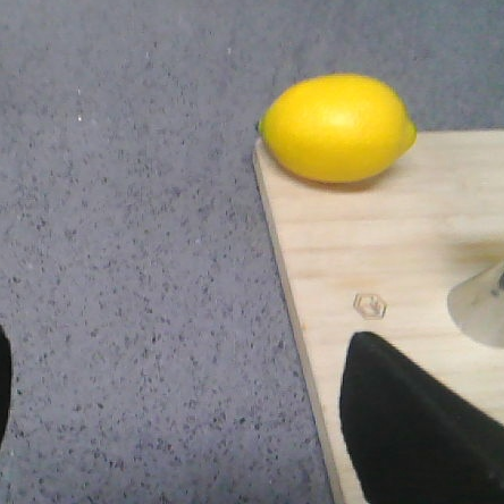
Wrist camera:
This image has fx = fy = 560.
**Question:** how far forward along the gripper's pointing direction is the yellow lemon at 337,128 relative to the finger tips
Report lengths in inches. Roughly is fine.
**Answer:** 8 inches or so.

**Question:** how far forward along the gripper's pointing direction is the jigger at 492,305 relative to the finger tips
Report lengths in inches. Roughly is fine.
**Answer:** 6 inches or so.

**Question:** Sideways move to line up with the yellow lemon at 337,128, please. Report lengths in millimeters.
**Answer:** That's 91 millimeters right.

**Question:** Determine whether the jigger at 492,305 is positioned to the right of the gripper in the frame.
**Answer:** yes

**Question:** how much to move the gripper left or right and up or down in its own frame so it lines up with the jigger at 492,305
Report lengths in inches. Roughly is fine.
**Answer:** It's 6 inches right and 3 inches down in the gripper's frame.

